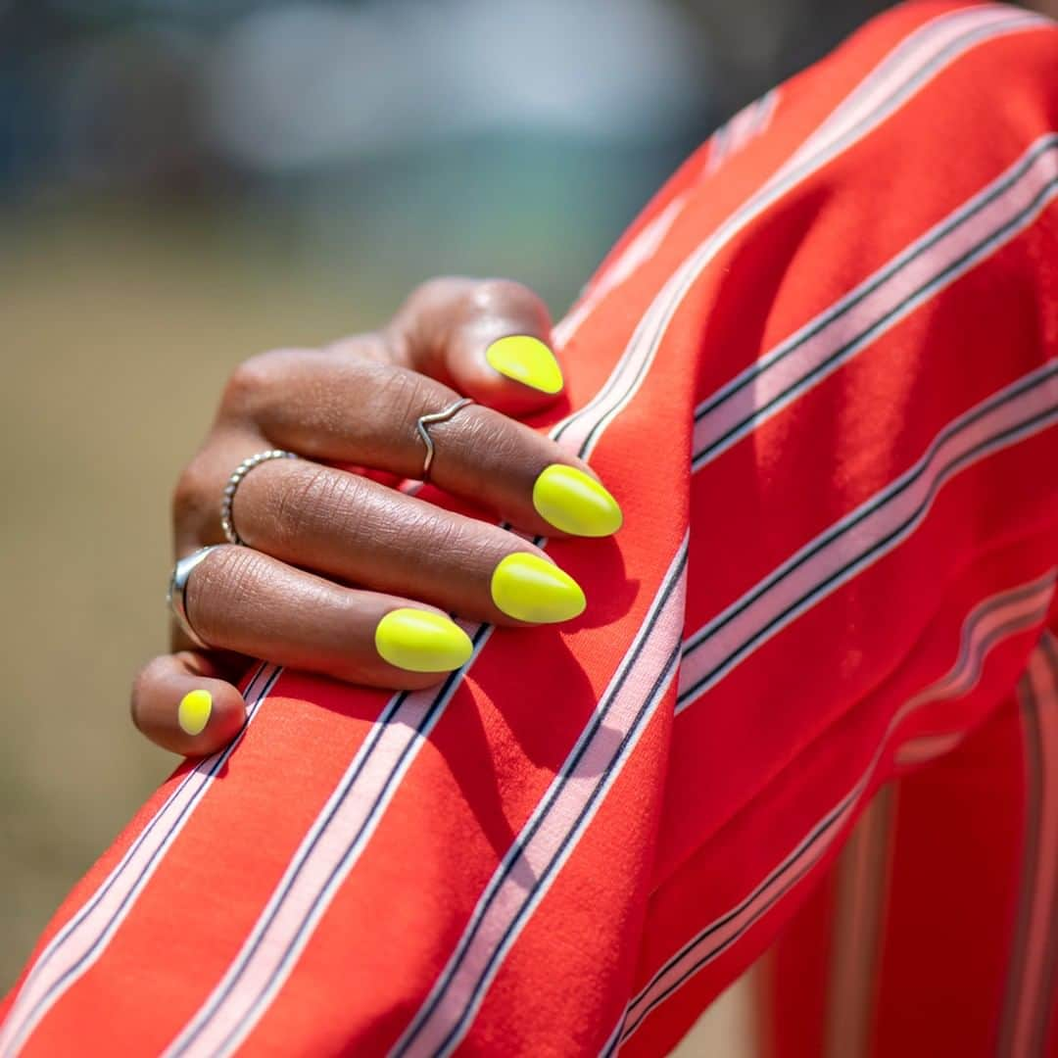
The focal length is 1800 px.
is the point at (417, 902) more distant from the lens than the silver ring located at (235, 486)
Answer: No.
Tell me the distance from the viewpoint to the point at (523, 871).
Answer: 27.7 centimetres.
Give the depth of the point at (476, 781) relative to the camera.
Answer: 27.8 centimetres.
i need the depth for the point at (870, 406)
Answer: 31.0 centimetres.
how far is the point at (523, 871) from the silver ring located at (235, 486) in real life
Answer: 8.6 centimetres.
